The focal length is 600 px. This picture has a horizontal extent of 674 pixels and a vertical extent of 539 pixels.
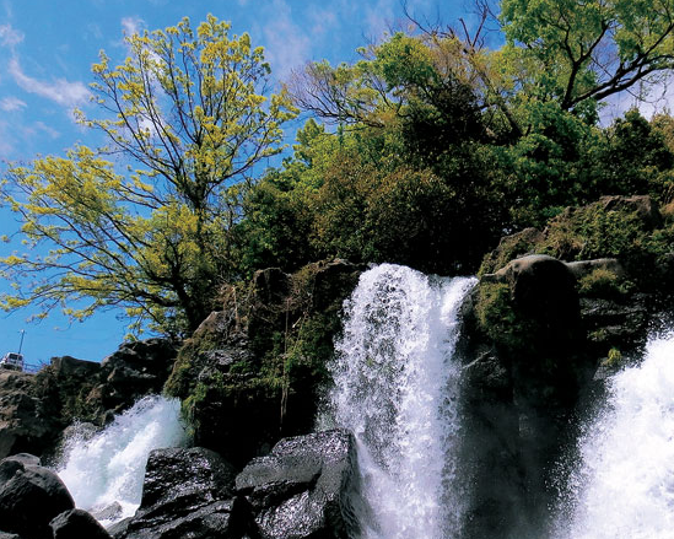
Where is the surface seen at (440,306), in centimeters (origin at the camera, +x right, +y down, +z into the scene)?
(201, 72, 1163)

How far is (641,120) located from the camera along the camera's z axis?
52.7ft

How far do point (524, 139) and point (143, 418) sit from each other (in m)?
12.8

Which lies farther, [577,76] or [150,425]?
[577,76]

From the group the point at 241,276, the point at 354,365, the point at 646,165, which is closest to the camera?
the point at 354,365

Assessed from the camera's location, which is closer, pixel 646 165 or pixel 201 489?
pixel 201 489

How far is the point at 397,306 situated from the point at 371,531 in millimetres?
4371

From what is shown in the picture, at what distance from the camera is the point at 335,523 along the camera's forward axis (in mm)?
8564

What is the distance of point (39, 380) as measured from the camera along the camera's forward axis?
19.8 metres

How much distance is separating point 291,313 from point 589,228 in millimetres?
6380

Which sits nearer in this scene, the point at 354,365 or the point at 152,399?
the point at 354,365

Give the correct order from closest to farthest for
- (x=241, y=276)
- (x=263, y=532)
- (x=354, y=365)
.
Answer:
(x=263, y=532), (x=354, y=365), (x=241, y=276)

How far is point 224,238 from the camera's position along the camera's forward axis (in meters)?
18.7

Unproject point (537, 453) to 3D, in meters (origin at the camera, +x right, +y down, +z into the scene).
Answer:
(3.38, 3.10, 9.80)

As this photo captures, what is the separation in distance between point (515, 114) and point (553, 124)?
189cm

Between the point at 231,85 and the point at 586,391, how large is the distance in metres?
15.5

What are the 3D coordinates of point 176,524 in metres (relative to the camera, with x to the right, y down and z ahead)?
(-2.50, 3.98, 9.25)

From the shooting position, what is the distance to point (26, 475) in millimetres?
10684

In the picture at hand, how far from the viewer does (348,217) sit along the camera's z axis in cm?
1630

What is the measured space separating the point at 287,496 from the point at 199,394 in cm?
366

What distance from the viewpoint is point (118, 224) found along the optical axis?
20.0 meters

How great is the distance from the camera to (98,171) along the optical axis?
19823 millimetres

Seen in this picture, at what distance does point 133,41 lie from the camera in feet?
66.8
